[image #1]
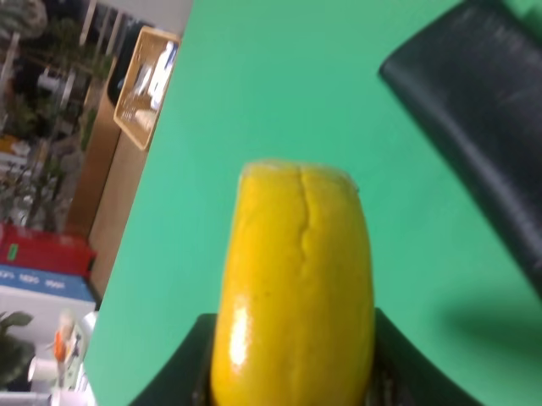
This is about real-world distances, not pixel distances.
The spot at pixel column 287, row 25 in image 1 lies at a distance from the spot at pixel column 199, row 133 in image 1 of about 0.5 feet.
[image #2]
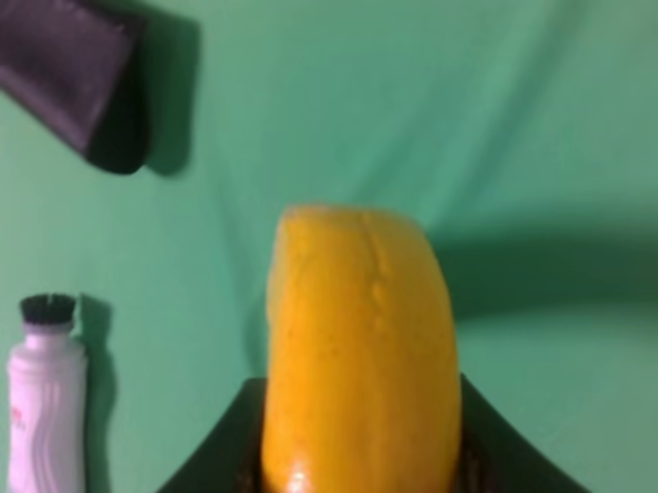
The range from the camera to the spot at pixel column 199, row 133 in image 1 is 1.9 feet.
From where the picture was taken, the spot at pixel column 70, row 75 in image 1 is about 14.6 feet away.
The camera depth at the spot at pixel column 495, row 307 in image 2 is 0.7 feet.
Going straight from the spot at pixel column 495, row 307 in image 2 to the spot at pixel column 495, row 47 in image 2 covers 0.3 feet.
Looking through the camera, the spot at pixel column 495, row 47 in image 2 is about 0.7 feet away.
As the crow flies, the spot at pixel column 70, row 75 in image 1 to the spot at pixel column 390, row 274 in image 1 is 15.3 feet.
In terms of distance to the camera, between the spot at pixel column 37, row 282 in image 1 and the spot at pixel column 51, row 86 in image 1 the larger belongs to the spot at pixel column 51, row 86 in image 1.
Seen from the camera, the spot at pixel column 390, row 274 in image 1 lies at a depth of 1.0 feet.
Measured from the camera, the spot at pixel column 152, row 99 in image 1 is 4.8 feet away.
